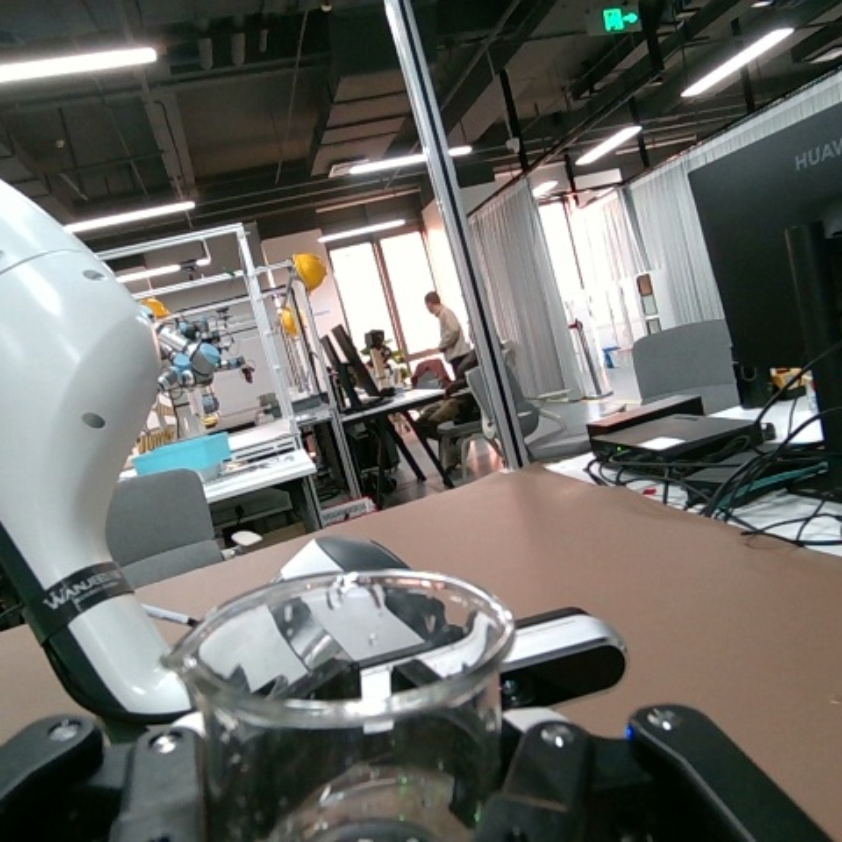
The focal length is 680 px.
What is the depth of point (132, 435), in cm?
39.3
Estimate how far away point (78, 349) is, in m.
0.363
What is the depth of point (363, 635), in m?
0.141
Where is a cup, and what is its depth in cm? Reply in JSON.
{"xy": [299, 762], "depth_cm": 10.0}
